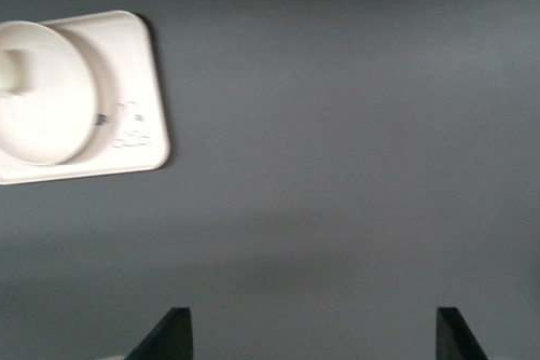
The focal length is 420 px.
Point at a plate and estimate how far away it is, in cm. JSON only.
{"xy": [40, 124], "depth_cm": 61.6}
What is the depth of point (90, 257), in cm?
65.1
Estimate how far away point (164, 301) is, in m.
0.652
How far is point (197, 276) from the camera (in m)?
0.638
